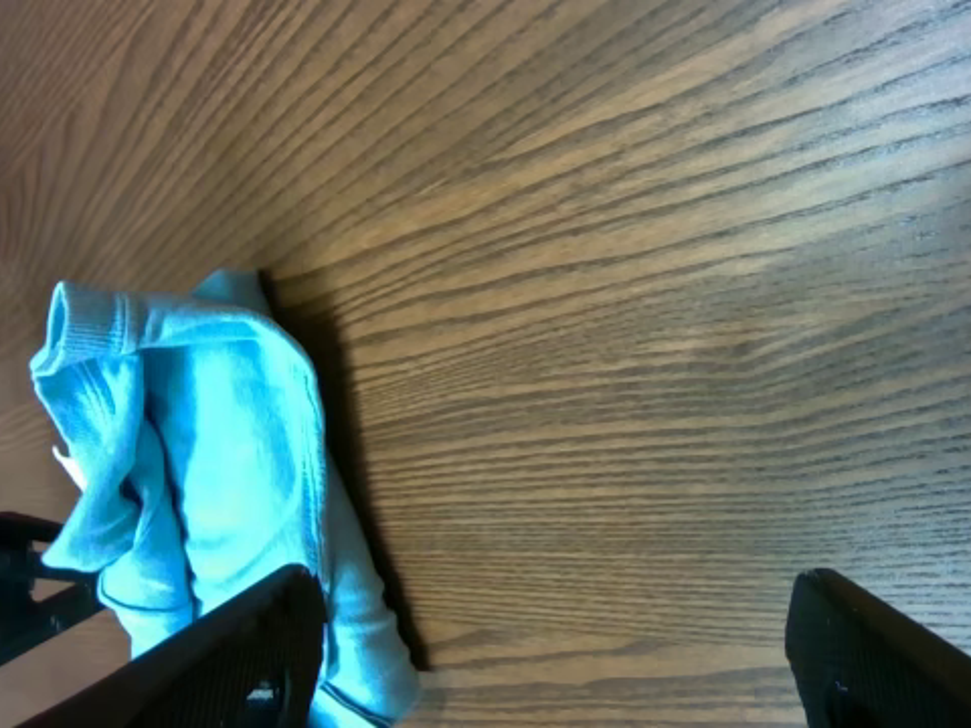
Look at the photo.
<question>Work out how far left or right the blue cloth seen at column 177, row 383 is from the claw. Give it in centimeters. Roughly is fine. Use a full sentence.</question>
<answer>The lateral move that lines the hand up with the blue cloth seen at column 177, row 383 is 15 cm left.</answer>
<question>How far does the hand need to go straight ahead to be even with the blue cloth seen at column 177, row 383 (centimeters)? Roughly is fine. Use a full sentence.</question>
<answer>The along-axis distance from the fingertips to the blue cloth seen at column 177, row 383 works out to 16 cm.</answer>
